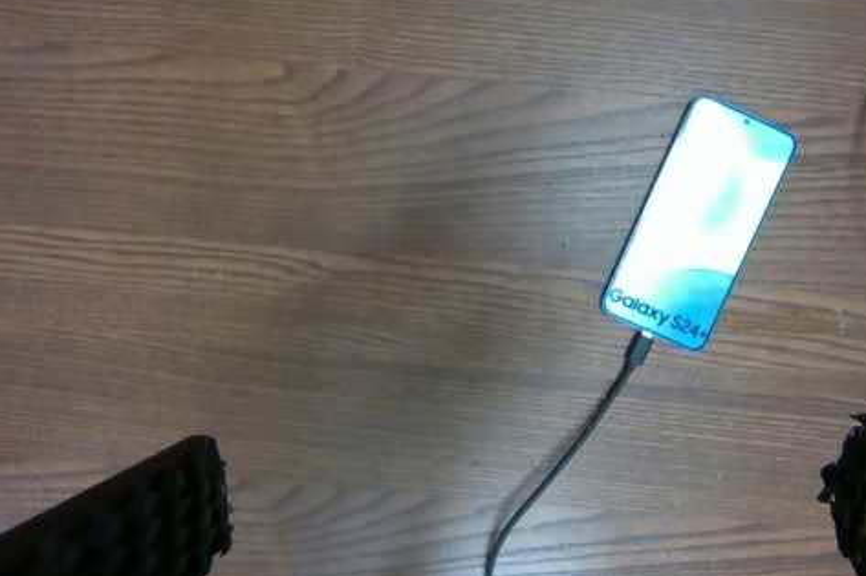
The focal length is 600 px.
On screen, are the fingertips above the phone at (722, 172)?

No.

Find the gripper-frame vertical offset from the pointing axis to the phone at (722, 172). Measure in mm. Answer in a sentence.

For the arm to point straight at the phone at (722, 172), its up/down shift in the end effector's frame is 48 millimeters down.

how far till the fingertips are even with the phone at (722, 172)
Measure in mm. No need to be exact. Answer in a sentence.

Along the tool axis, the phone at (722, 172) sits beyond the tool tip by 305 millimeters.

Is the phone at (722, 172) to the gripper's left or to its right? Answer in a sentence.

Measured against the claw, the phone at (722, 172) lies right.

